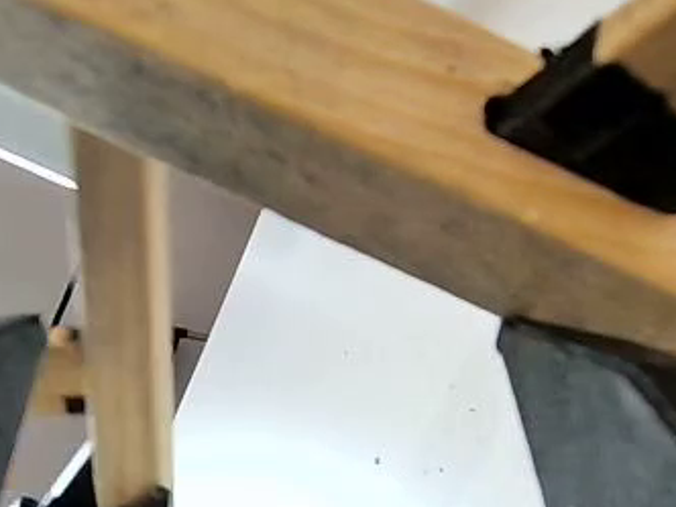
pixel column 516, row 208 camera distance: 8 cm.
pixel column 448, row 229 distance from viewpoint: 8 cm.
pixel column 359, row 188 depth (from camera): 8 cm.
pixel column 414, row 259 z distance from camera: 9 cm.
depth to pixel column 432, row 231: 8 cm.
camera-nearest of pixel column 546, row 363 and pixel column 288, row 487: Pixel column 546, row 363.
